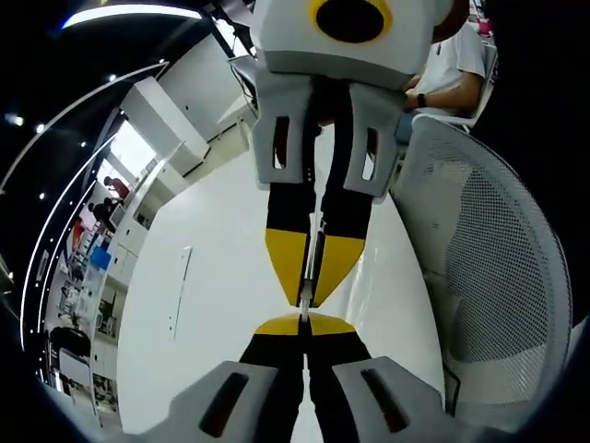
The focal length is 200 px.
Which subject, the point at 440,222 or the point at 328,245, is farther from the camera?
the point at 440,222

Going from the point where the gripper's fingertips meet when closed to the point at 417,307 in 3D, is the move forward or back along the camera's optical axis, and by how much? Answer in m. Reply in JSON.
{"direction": "forward", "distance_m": 0.099}

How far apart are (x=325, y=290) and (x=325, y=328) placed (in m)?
0.03

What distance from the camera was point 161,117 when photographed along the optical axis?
117.70 inches

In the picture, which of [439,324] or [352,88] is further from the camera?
[439,324]

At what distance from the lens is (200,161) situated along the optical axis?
3.87 meters

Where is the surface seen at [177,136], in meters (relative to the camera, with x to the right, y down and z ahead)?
(-2.725, -1.918, 3.385)

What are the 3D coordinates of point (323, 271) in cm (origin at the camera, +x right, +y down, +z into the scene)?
(1.3, 2.8, 10.9)

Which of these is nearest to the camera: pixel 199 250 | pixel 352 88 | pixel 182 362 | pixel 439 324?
pixel 352 88

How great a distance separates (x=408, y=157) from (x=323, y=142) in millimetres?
337

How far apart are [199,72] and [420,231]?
5.29 meters

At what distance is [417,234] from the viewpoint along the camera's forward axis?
0.947 feet

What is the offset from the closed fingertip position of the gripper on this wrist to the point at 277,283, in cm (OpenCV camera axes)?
(-4.0, 6.2, 22.8)

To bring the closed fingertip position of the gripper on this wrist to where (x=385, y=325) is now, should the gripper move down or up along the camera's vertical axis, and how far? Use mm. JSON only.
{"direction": "down", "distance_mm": 93}

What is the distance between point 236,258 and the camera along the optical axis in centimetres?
44.2

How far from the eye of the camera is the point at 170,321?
1.380 ft

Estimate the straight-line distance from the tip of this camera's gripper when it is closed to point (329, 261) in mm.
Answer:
38

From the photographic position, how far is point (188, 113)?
389.5cm

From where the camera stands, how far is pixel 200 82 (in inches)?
131.85

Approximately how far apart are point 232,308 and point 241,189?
38.8 cm

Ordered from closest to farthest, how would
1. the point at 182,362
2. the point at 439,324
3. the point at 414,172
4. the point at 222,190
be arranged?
the point at 439,324 → the point at 414,172 → the point at 182,362 → the point at 222,190

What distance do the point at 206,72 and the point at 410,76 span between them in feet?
17.05

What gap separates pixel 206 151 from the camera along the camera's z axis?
4.11 meters

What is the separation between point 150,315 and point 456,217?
85.2cm

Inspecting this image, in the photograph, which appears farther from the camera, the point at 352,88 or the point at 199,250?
the point at 199,250

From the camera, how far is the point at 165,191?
2.76 metres

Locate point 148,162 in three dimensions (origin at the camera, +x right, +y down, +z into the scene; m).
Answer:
(-4.322, -1.712, 4.132)
